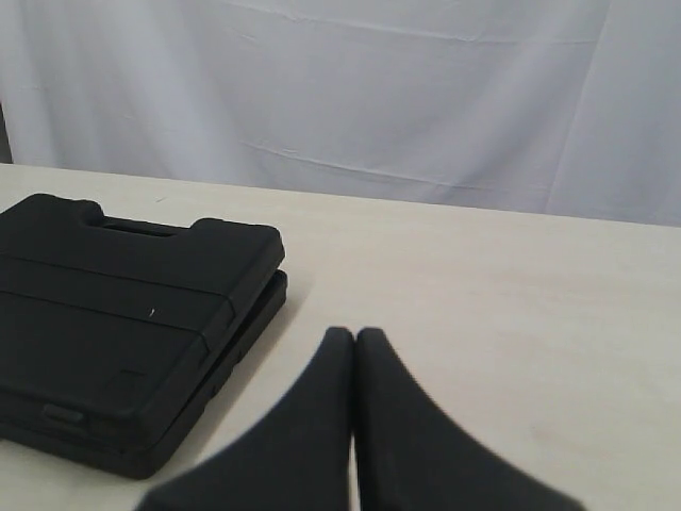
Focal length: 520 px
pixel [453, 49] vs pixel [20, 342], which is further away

Pixel [453, 49], I'd say.

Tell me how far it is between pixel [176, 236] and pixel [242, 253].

Roughly 6.9 cm.

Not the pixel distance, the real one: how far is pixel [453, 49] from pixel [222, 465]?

Estimated: 99.6 cm.

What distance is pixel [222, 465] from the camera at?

It's about 6.3 cm away.

